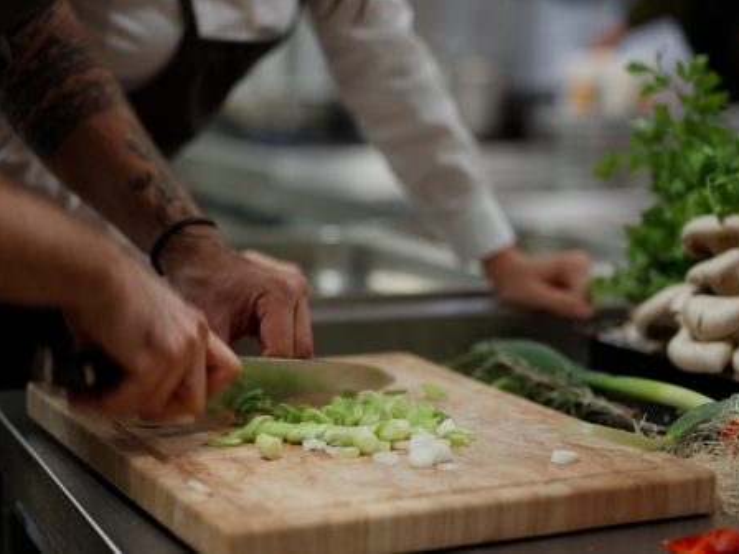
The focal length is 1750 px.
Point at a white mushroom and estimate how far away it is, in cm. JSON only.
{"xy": [660, 312], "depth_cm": 153.9}
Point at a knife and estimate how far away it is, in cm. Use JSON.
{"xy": [248, 380], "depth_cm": 142.5}
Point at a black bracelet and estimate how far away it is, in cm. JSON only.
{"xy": [172, 233], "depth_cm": 153.2}
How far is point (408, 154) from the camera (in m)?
1.993
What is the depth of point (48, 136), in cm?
157.0
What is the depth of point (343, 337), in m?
1.797
